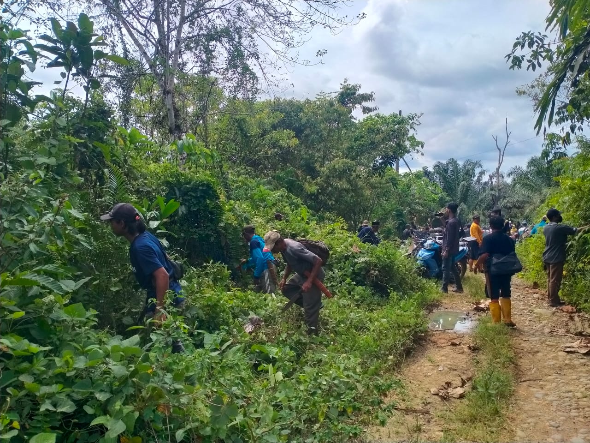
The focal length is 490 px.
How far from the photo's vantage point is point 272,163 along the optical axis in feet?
57.8

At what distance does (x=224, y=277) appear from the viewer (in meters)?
6.80

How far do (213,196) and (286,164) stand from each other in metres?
9.73

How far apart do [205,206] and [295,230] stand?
230cm

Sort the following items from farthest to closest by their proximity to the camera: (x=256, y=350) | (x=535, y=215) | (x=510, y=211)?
(x=510, y=211), (x=535, y=215), (x=256, y=350)

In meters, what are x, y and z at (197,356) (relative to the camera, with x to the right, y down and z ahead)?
(-0.67, 0.92, 3.35)

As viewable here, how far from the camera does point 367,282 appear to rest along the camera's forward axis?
8.72 metres

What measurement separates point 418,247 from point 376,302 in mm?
4084

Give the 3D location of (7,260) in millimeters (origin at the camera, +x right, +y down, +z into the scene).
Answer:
(-1860, 249, 3178)

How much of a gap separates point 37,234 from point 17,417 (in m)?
1.30

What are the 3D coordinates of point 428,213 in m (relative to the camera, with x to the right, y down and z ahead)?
(8.35, -0.50, 30.66)

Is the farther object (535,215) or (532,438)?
(535,215)

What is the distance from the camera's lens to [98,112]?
20.2ft

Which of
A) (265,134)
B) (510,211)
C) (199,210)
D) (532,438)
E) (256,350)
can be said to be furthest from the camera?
(510,211)

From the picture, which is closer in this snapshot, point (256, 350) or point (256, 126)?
point (256, 350)

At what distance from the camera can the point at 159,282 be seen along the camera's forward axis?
12.6 feet

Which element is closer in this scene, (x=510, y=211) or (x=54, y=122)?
(x=54, y=122)

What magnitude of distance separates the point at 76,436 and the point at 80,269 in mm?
2369

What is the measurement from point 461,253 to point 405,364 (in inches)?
230

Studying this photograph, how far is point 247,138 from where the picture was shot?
16.4 metres

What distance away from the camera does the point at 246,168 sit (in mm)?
15430

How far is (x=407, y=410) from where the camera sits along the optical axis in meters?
4.24

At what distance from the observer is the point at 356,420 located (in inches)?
151
